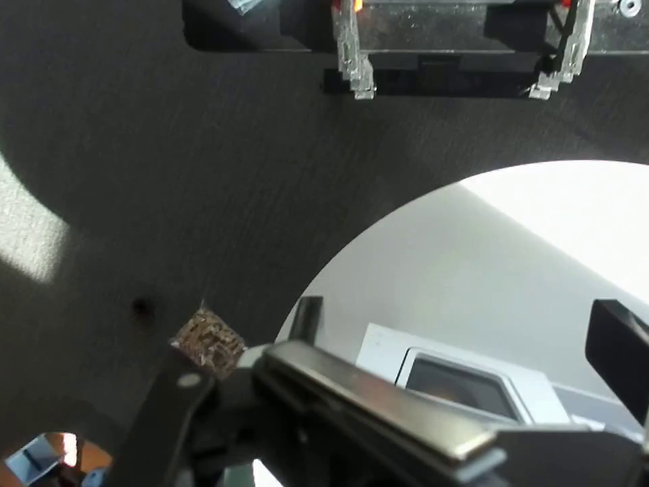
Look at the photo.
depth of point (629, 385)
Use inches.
5.0
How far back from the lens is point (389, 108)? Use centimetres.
141.4
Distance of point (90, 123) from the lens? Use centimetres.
162.3
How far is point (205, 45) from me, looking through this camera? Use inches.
22.0
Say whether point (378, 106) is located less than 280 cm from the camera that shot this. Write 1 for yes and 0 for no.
1
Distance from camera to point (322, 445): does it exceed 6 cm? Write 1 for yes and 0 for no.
1
